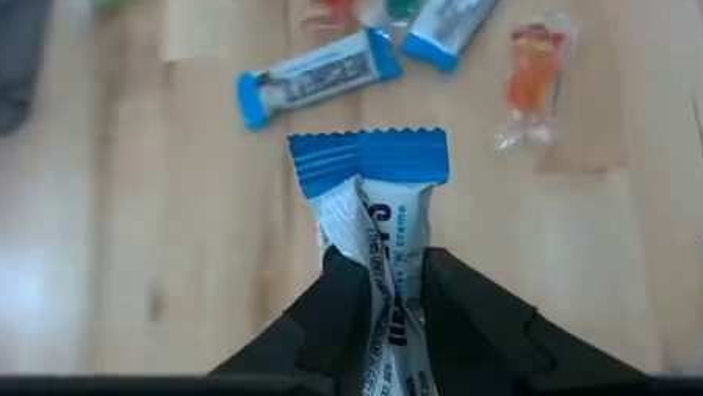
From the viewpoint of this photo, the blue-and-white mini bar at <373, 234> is 10.4 cm away.
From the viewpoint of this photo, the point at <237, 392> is 3.5 cm away.
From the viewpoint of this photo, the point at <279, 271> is 27.9 cm away.
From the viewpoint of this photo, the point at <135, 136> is 31.9 cm away.
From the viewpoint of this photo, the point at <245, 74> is 29.8 cm away.
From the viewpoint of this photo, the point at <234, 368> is 6.0 cm away.
